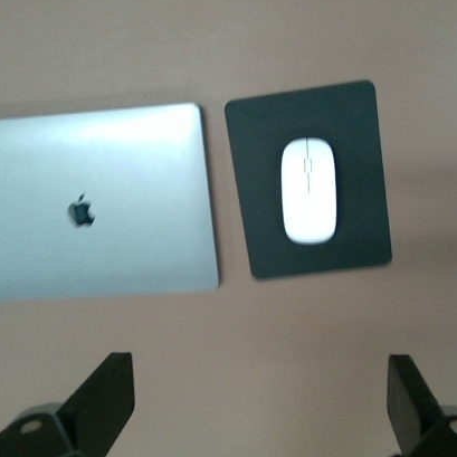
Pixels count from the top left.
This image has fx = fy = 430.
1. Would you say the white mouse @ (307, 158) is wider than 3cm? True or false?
true
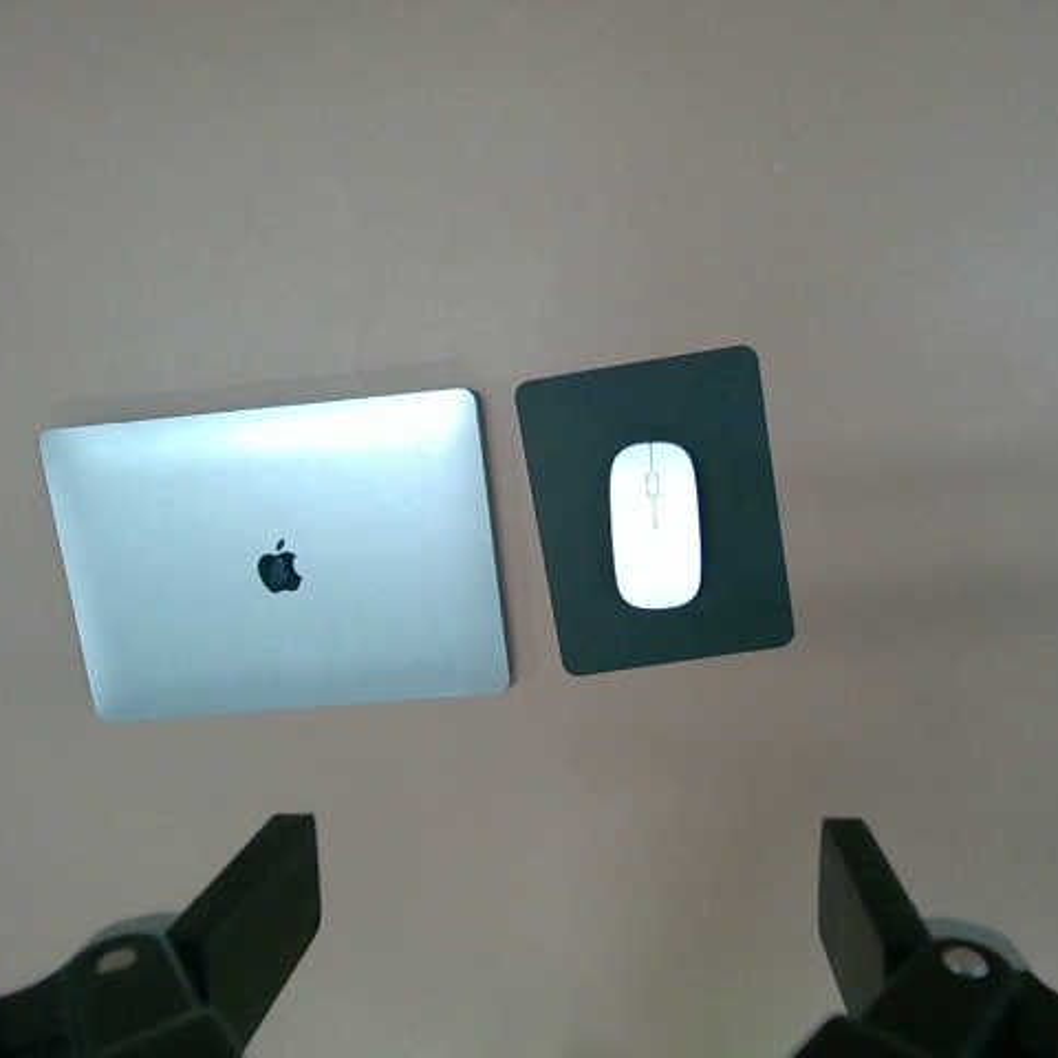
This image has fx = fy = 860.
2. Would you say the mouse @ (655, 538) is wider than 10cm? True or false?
false
